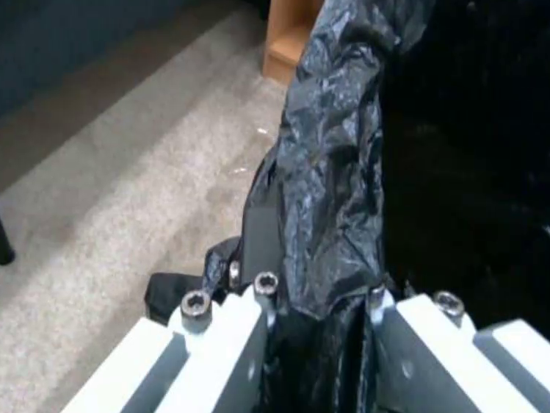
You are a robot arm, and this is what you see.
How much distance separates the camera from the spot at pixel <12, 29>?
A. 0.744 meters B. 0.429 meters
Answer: B. 0.429 meters
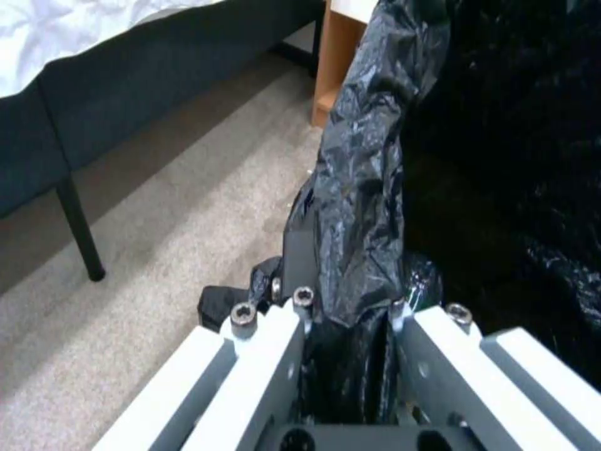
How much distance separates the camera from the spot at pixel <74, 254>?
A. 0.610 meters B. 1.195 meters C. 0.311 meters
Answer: A. 0.610 meters
